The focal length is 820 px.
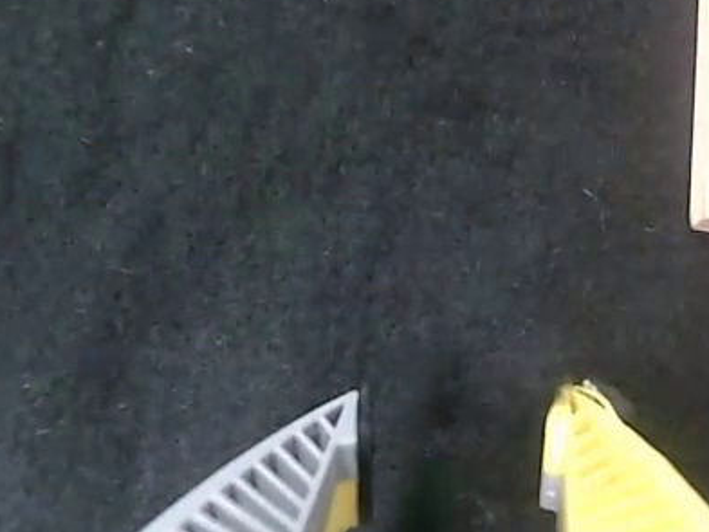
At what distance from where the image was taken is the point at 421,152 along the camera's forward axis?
0.477 ft

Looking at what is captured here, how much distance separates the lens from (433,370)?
0.141m

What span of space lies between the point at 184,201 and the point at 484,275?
5.5cm

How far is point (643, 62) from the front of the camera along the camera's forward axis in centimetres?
14.3

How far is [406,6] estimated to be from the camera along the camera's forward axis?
0.488ft

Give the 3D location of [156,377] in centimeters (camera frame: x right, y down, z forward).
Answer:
(-3.5, 2.0, 14.6)

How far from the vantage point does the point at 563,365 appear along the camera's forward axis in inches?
5.45

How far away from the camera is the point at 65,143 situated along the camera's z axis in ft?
0.502

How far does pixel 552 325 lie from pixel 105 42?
9.6cm

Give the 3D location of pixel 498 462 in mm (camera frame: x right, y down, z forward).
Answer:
(25, 33, 138)

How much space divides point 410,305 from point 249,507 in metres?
0.055

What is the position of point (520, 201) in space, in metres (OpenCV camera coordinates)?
(0.029, -0.011, 0.142)

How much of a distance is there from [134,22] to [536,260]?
0.279 ft

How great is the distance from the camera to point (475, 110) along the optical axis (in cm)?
14.5

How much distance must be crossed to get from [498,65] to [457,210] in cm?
2.7

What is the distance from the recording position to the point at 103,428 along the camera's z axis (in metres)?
0.146

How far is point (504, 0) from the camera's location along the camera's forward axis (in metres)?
0.147

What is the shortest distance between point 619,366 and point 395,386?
0.038 m
